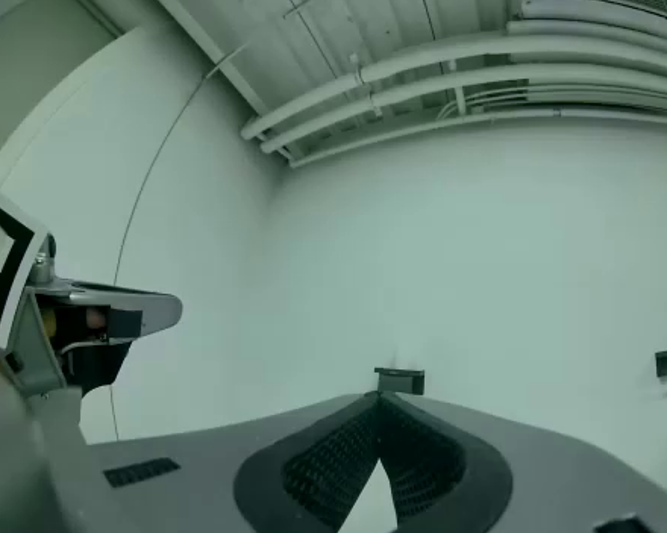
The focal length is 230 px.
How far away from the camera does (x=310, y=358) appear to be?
3.386 ft

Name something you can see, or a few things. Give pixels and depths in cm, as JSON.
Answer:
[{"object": "holder", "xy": [400, 380], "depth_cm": 73.8}]

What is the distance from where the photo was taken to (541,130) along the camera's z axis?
0.863 metres

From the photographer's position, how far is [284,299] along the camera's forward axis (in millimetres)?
1261

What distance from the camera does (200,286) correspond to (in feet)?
4.096

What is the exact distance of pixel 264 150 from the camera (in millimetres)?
1576

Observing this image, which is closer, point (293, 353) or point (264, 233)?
point (293, 353)

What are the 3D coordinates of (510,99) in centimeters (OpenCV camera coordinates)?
(92.7, -98.8, 89.9)

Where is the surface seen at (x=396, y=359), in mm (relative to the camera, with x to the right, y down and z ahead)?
(237, 367, 827)

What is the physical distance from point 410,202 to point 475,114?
669mm

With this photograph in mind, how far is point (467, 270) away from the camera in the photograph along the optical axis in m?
0.818

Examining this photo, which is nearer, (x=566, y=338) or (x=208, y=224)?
(x=566, y=338)

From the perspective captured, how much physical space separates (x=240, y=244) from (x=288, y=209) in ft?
1.284

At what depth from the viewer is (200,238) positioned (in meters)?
1.275

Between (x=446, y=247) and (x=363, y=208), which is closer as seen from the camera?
(x=446, y=247)

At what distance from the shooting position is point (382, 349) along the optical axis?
0.873 m

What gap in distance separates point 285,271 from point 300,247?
0.538 ft

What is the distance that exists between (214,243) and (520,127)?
1.902m
